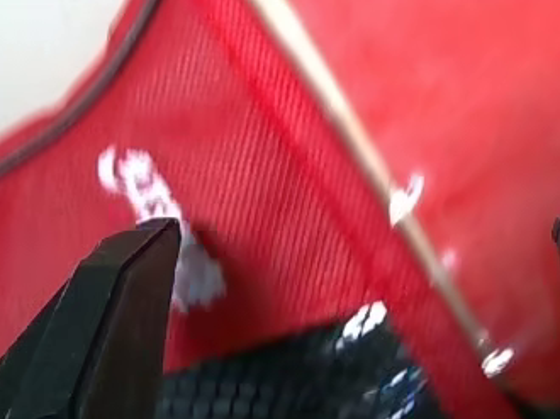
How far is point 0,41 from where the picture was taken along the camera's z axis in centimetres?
16.3

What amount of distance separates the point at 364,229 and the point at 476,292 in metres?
0.028

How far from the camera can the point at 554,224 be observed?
13.1 centimetres

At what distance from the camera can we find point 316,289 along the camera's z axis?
13.5cm

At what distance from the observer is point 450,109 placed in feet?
0.452

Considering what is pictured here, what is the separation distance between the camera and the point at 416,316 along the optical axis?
13.4 centimetres

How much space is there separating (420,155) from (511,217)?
0.076 ft

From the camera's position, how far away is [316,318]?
0.136 metres

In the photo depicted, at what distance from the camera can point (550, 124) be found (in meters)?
0.134

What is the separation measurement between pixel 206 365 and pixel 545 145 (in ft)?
0.277

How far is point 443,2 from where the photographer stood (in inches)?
5.40

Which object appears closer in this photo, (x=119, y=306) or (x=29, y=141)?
(x=119, y=306)

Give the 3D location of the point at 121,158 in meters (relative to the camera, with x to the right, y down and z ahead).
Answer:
(-0.033, -0.011, 0.142)

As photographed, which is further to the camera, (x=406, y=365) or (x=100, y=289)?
(x=406, y=365)

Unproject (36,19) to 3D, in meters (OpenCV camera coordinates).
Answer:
(-0.058, -0.045, 0.161)

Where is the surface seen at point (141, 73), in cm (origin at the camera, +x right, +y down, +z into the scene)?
(-2.9, -2.9, 14.3)

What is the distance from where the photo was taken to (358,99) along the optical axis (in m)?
0.141

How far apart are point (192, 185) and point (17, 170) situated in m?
0.042

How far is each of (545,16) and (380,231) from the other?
5.6 centimetres

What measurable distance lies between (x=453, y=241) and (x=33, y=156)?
0.093m
